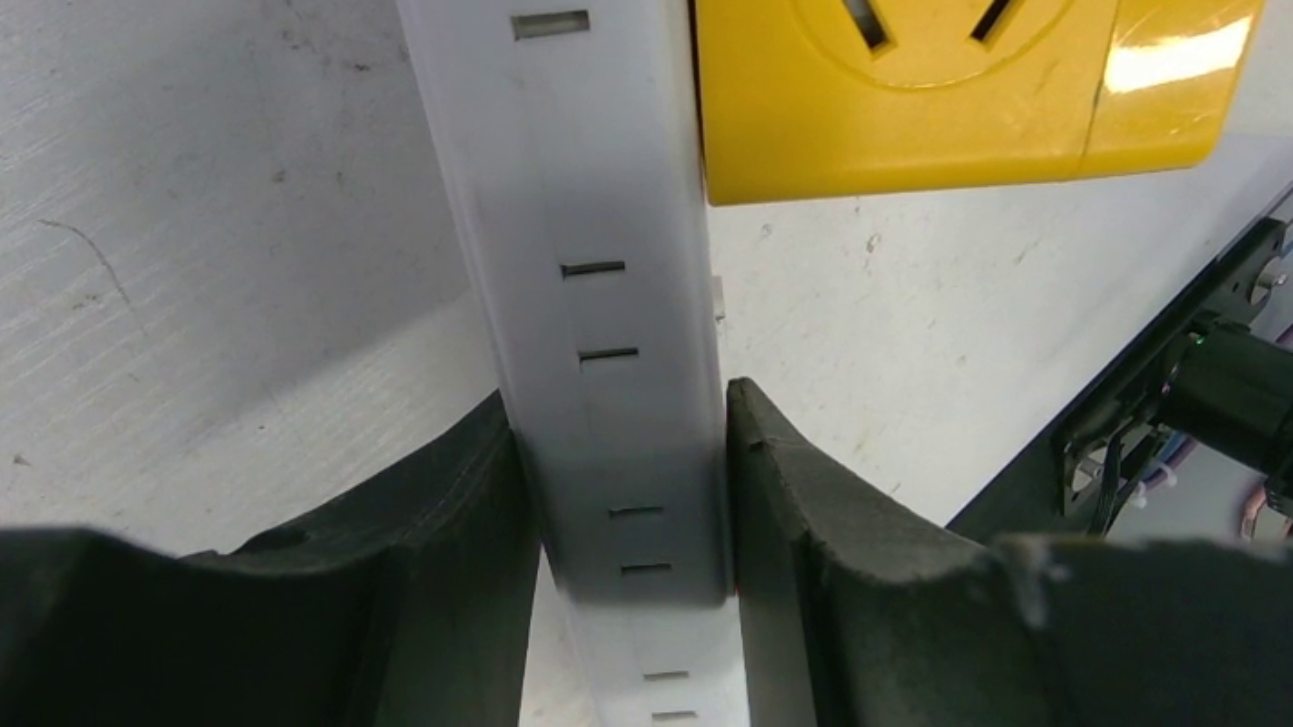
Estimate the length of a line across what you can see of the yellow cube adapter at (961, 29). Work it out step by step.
Real size ≈ 5.9 cm
Endpoints: (698, 29), (1252, 29)
Apparent size = 1252 - 698 = 554 px
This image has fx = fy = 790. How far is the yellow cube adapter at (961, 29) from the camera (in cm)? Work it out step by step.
Distance from the camera = focal length × real size / apparent size = 790 × 5.9 / 554 = 8.4 cm
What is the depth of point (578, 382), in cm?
10.7
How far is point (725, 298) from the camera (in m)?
0.212
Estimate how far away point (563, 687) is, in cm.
24.1
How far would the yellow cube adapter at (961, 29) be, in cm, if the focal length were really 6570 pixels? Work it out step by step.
Distance from the camera = focal length × real size / apparent size = 6570 × 5.9 / 554 = 70.0 cm
